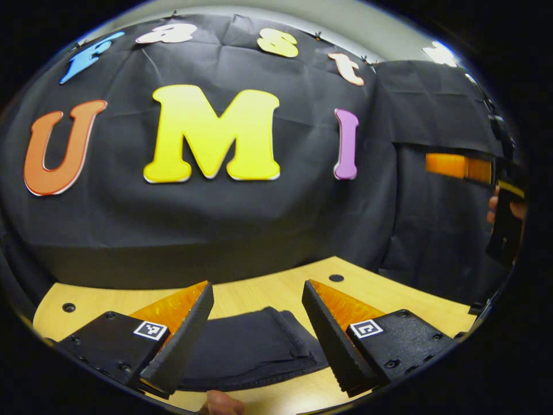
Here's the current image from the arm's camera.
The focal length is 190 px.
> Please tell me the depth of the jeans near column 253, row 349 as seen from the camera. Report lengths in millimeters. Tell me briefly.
The camera is 234 millimeters from the jeans near column 253, row 349.
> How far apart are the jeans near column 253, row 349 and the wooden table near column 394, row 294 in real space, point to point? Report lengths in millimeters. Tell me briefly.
Roughly 417 millimeters.
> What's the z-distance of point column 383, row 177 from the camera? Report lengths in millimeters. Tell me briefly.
Its depth is about 693 millimeters.
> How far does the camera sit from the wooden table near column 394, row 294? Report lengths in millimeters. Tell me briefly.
Looks like 397 millimeters.
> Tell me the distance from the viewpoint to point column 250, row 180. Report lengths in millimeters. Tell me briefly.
Around 450 millimeters.
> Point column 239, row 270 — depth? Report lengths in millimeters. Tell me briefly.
495 millimeters, roughly.
